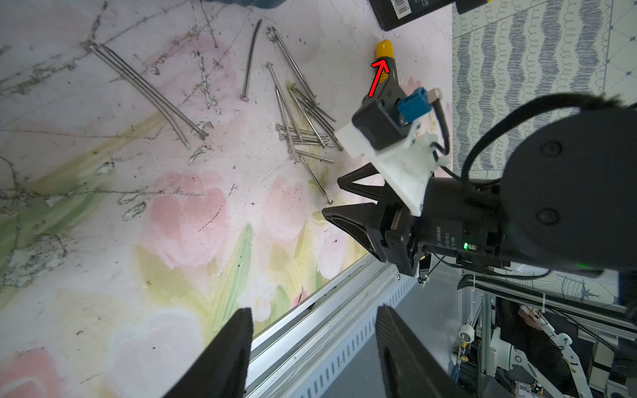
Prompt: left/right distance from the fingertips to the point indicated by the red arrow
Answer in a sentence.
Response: In the left-right direction, the point indicated by the red arrow is displaced from the claw by 10.2 cm to the right.

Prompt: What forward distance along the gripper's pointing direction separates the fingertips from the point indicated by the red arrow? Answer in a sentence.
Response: Looking down the gripper's axis, the fingertips are behind the point indicated by the red arrow by 30.8 cm.

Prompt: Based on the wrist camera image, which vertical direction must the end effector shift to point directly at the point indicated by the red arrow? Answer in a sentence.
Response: For the jaws to point directly at the point indicated by the red arrow, the camera frame direction is up.

